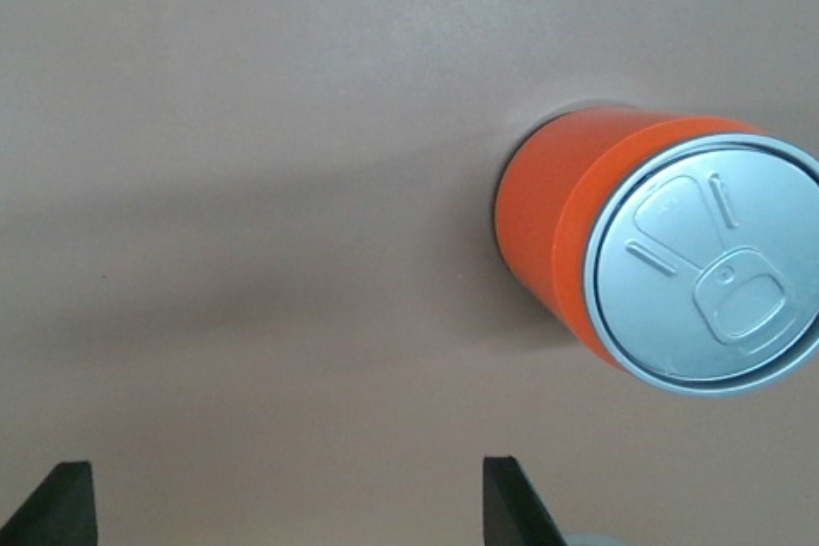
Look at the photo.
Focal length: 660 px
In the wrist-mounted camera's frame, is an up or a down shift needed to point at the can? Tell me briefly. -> Up from the camera's view.
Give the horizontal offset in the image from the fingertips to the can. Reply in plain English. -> 22.7 centimeters to the right to line up with the can.
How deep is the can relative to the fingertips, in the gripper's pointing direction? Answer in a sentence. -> The can is 23.0 centimeters ahead.
